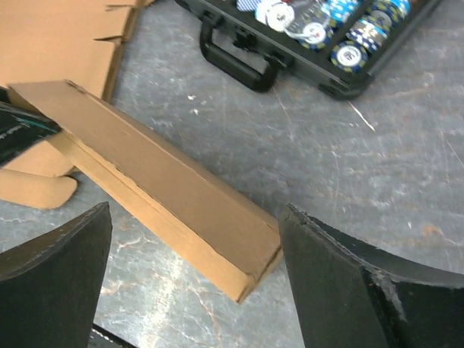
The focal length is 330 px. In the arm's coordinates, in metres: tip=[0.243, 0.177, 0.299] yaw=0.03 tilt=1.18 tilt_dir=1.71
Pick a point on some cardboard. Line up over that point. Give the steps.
Cardboard: pixel (219, 231)
Spot straight below the gripper: (233, 231)
Gap right in the image ~ -0.010 m
Gap up in the image ~ 0.000 m
Image right, in the arm's axes = (cos(yaw), sin(yaw)) = (cos(0.03), sin(0.03)) = (1.000, 0.030)
Image up, in the arm's axes = (-sin(yaw), cos(yaw)) = (-0.030, 1.000)
Move = gap right * image right + gap up * image up = -0.010 * (1.000, 0.030) + 0.000 * (-0.030, 1.000) = (-0.010, 0.000) m
Target = tip + move = (0.243, 0.177) + (-0.010, 0.000) = (0.233, 0.177) m
Distance to move = sqrt((-0.010)**2 + 0.000**2) = 0.010 m
Already lined up (within 0.02 m)? 0.010 < 0.02, so yes
